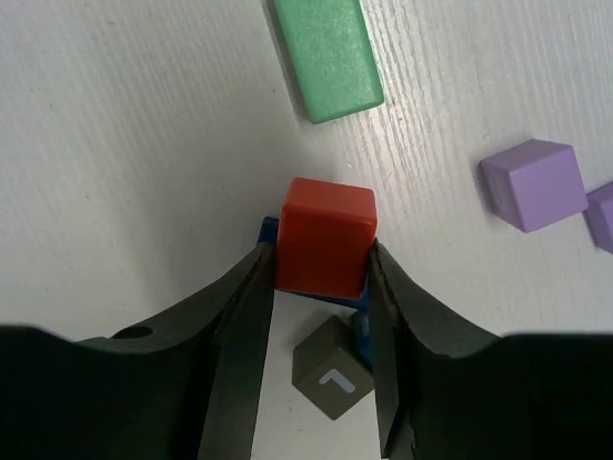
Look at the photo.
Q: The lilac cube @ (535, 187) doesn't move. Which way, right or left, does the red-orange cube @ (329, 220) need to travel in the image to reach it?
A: Right.
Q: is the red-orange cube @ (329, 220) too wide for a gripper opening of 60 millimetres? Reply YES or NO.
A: NO.
